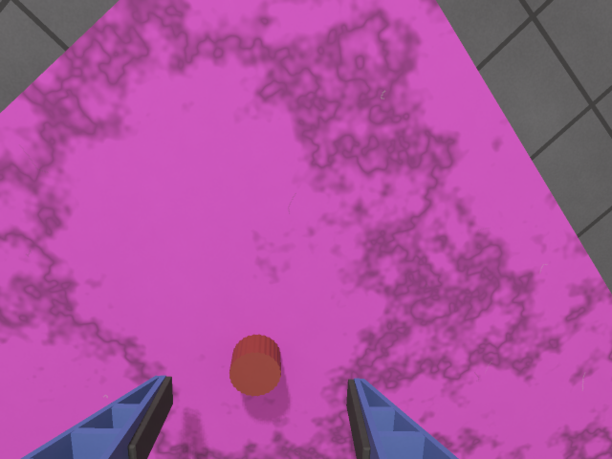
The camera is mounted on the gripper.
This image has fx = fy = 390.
the point at <255, 329> depth beyond the point at <400, 0> ... 29 mm
the point at <255, 329> / the cap seen at <255, 365> distance ... 14 mm
distance between the point at <400, 0> and the point at <354, 339> ... 120 mm
the cap seen at <255, 365> camera depth ... 141 mm
the point at <354, 339> camera range ... 155 mm
the point at <347, 174> depth estimate ... 136 mm
real distance the point at <596, 11> to the point at <54, 100> ... 176 mm
